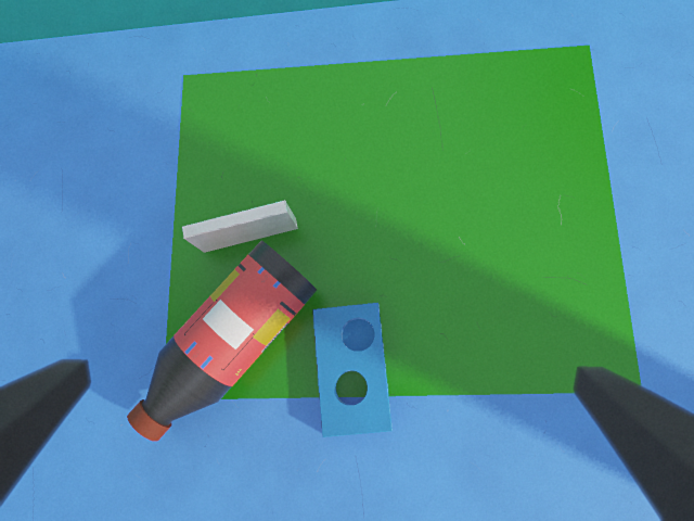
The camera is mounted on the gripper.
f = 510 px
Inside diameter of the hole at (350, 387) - 2.6 centimetres
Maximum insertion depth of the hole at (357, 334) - 0.9 centimetres
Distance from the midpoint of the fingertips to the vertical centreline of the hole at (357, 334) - 4.1 centimetres
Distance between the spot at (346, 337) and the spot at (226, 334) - 9.5 centimetres
